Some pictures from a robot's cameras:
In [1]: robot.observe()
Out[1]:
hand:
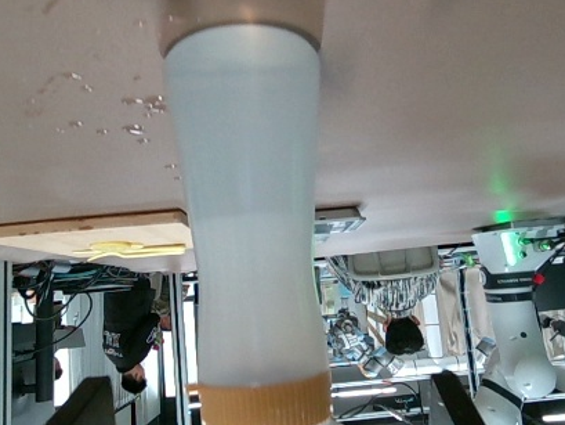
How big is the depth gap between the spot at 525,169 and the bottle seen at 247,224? 38.6 centimetres
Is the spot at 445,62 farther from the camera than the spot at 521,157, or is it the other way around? the spot at 521,157
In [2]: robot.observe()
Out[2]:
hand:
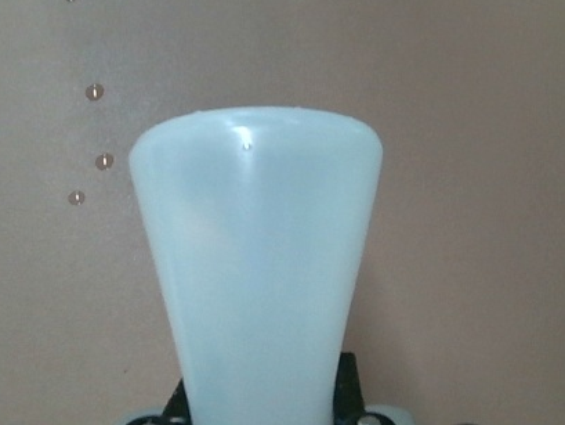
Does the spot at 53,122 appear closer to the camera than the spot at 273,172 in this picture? no
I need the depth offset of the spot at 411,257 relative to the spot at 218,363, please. 20.3 centimetres
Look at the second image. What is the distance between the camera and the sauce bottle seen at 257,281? 11.8 centimetres
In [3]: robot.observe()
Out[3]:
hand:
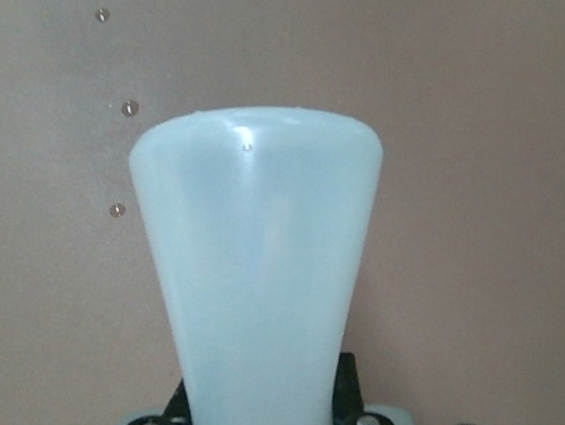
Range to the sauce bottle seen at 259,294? 11.8 centimetres
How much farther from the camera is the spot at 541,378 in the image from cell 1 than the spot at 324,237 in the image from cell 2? 105.2 centimetres
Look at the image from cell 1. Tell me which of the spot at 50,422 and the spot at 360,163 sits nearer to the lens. the spot at 50,422
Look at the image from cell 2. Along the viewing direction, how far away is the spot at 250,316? 11.9 centimetres
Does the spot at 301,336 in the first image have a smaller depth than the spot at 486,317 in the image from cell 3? yes
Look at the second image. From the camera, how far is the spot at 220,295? 12.0 centimetres
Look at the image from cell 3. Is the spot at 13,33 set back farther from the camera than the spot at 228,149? yes
